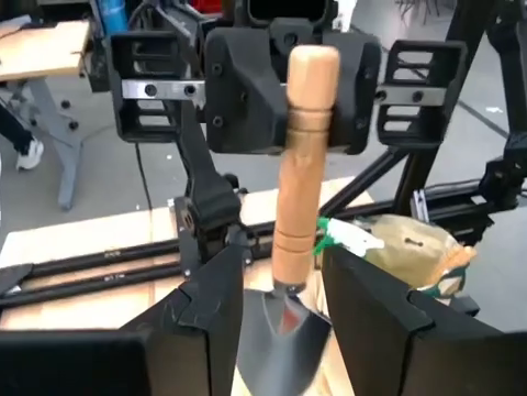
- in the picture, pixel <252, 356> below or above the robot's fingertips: below
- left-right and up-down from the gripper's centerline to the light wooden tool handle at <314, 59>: 0.9 centimetres right / 5.9 centimetres up
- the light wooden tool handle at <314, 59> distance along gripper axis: 2.1 centimetres
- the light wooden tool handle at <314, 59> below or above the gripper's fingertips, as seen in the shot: above
